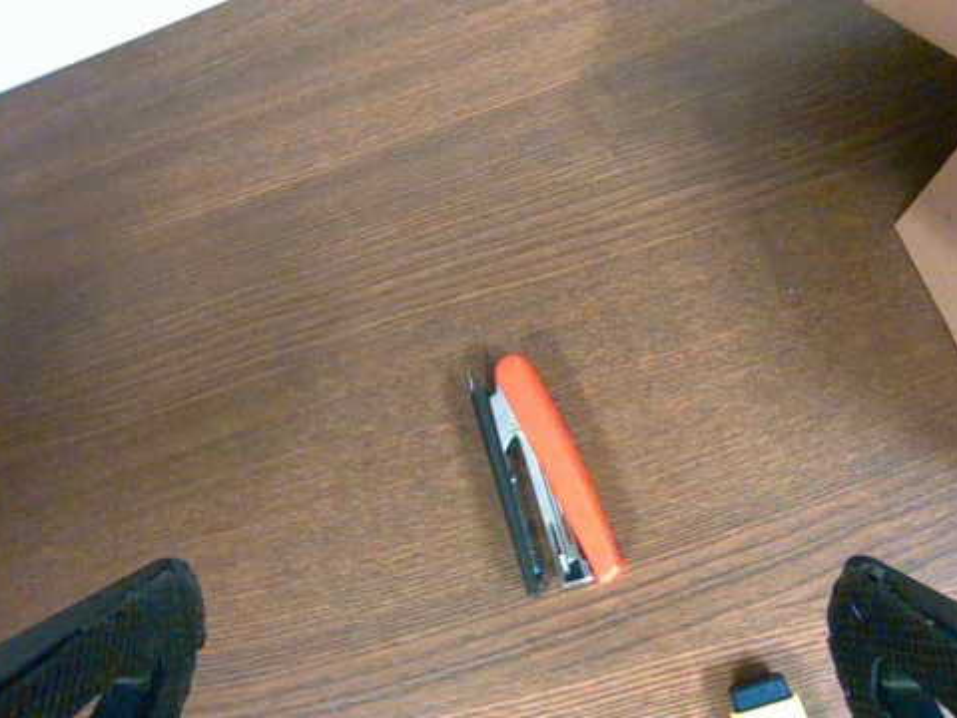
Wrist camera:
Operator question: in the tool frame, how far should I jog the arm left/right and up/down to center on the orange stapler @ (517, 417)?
1 mm to the left / 72 mm down
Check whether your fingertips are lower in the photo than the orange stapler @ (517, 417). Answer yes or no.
Yes
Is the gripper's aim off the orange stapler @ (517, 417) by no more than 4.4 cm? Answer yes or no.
No
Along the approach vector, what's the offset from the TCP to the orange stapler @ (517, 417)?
168 mm
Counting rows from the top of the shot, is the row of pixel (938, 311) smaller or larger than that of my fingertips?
Smaller
